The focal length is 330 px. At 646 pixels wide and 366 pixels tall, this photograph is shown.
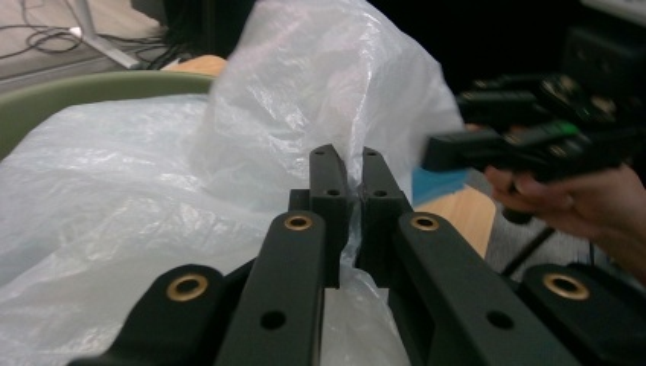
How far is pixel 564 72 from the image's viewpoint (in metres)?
0.205

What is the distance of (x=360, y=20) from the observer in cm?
14.7

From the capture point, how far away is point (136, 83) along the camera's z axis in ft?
0.690

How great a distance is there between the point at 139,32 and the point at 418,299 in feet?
7.698

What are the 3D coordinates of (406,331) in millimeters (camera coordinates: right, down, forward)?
(18, 33, 72)

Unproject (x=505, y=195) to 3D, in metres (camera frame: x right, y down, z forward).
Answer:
(0.138, 0.010, 0.249)

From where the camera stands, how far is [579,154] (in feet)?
0.581

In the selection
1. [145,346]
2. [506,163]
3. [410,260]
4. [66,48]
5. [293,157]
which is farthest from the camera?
[66,48]

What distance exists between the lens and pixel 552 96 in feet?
0.659

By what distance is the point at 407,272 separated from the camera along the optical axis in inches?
2.94

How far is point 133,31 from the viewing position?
1.937m

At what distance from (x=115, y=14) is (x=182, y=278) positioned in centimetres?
256.4

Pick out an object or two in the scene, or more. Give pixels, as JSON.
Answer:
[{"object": "bag", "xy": [153, 189]}]

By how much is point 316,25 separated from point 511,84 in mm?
151

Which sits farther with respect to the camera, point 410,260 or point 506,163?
point 506,163

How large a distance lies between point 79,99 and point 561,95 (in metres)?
0.288

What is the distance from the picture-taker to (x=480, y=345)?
0.046 m

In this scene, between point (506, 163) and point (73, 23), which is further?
point (73, 23)
